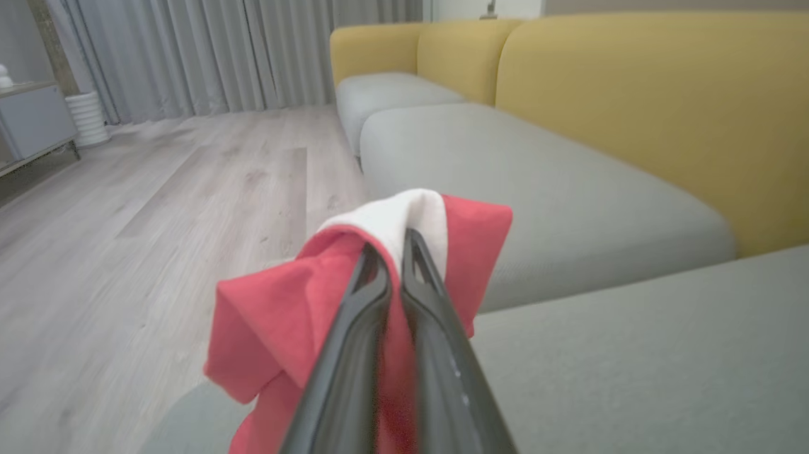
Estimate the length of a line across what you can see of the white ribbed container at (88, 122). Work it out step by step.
Actual size ≈ 35.6 cm
Endpoints: (82, 94), (93, 145)
Size in pixels = sqrt((93 - 82)^2 + (145 - 94)^2) = 52 px
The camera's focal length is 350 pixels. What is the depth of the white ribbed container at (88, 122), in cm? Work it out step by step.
Distance = focal length * actual size / size in pixels = 350 * 35.6 / 52 = 239.6 cm
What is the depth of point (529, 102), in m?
1.278
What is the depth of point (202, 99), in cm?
317.6
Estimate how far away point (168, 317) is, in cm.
94.4
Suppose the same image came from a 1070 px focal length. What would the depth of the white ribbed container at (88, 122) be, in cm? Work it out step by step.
Distance = focal length * actual size / size in pixels = 1070 * 35.6 / 52 = 732.5 cm
